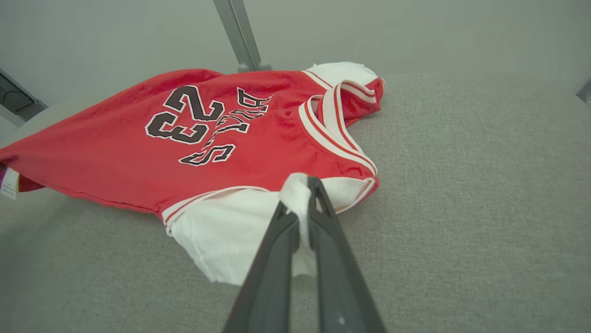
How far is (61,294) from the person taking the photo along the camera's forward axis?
221mm

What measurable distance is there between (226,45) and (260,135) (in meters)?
0.54

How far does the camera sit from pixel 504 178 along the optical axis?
21.4 centimetres

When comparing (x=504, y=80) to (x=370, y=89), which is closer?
(x=370, y=89)

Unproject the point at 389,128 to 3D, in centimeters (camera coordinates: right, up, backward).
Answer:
(11.4, 4.7, -27.4)

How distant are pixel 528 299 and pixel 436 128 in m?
0.18

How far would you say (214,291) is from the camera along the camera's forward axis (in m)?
0.20

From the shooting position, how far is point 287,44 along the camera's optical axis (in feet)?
2.09

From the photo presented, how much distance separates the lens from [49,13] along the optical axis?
640mm

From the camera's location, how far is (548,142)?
9.14 inches

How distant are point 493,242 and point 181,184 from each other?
0.914 ft

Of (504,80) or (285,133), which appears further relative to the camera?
(504,80)

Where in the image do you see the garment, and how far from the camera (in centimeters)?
(221, 130), 27.8 centimeters

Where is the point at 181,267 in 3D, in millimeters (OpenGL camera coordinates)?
(-107, -94, -214)

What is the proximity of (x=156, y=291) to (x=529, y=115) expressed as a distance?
1.459ft

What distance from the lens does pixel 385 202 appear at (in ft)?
0.71

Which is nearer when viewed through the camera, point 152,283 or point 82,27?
point 152,283

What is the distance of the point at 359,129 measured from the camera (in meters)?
0.28
